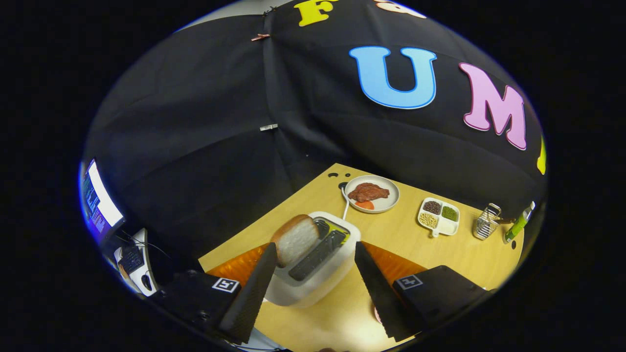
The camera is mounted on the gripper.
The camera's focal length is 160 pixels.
Where along the depth axis is the spot at (404, 124), counting from the camera? Give it in centimetres. Answer in a sentence. -> The spot at (404, 124) appears at a camera distance of 53.5 centimeters.
Is the spot at (403, 101) farther from the camera than the bread slice at pixel (296, 240)? -> Yes.
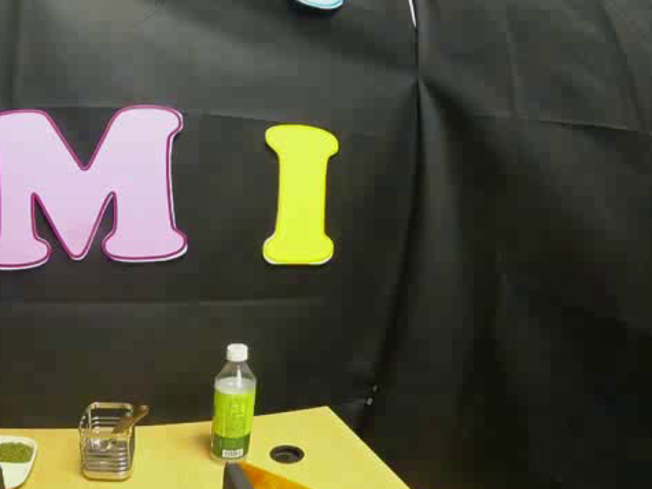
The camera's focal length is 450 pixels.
Where along the depth axis is the spot at (396, 8), counting from the camera? Give it in centimetres. Answer in a sentence. -> The spot at (396, 8) appears at a camera distance of 103.8 centimeters.
Is the spot at (213, 296) farther from the camera than the holder at pixel (107, 441)? -> Yes.
